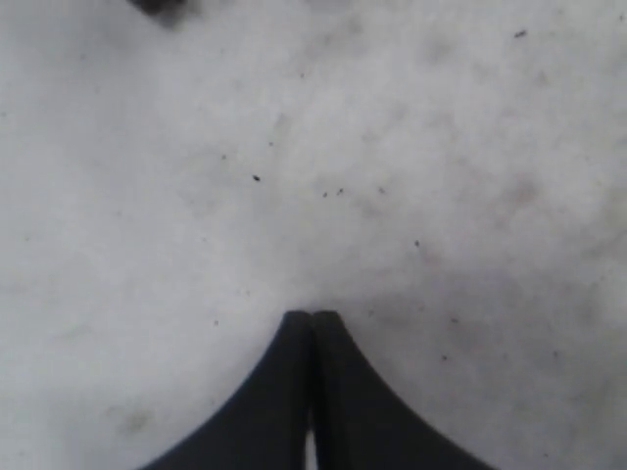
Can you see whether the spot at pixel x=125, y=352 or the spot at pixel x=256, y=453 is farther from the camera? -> The spot at pixel x=125, y=352.
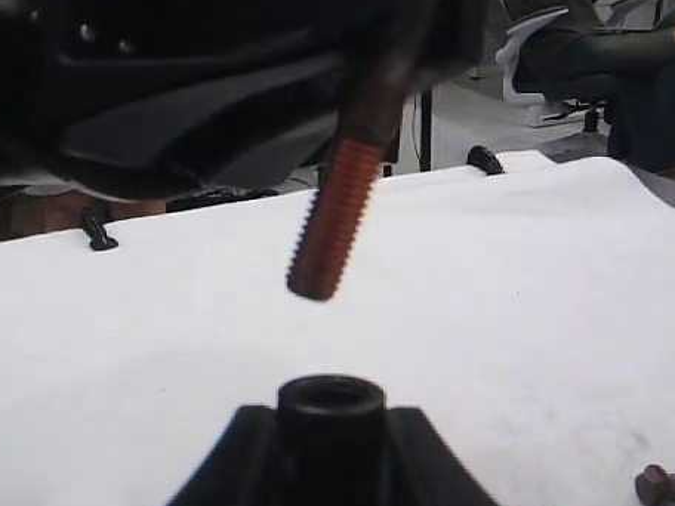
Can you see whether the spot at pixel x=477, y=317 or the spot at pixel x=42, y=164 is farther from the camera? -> The spot at pixel x=477, y=317.
